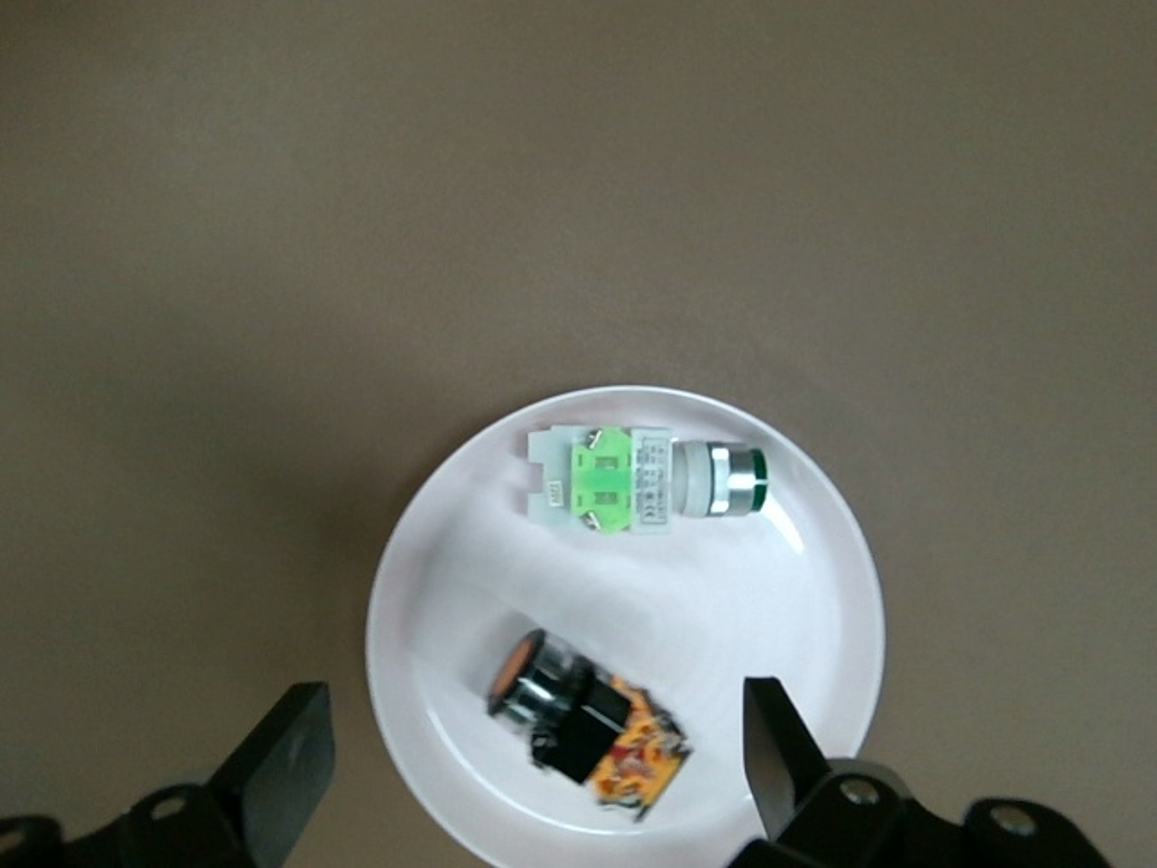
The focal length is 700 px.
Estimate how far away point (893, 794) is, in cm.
10.2
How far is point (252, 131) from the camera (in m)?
0.25
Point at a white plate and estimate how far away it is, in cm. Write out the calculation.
Position in the image: (709, 604)
Endpoints: (367, 627), (883, 627)
Span in the image = 883 - 367 = 516 px
True span: about 18.3 cm
Distance from the camera = focal length * true span / span in the image = 700 * 18.3 / 516 = 24.8 cm
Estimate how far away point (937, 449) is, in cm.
27.0
